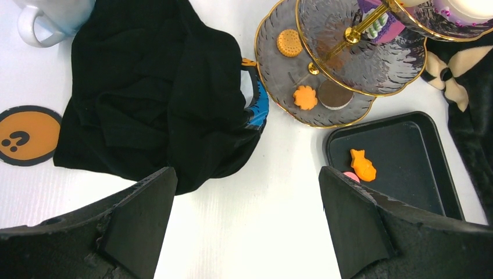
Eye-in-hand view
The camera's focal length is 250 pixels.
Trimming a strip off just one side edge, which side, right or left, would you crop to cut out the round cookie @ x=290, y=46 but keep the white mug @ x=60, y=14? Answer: Right
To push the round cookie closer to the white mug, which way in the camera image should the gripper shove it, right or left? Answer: Left
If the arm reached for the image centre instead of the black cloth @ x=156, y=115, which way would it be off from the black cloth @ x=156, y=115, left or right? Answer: Right
